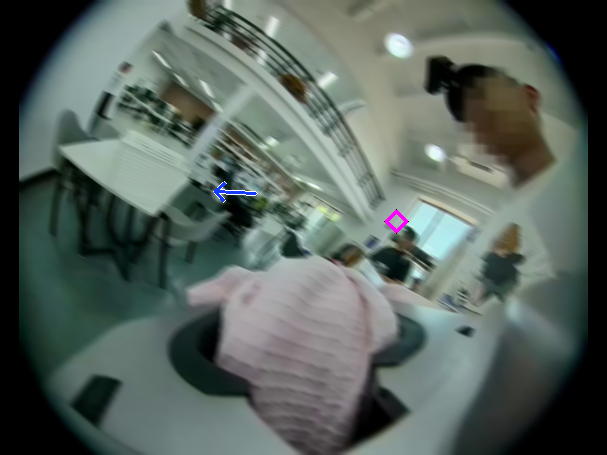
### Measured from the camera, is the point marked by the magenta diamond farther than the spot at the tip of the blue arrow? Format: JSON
{"answer": true}

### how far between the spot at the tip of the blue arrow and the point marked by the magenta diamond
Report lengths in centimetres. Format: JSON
{"answer_cm": 579}

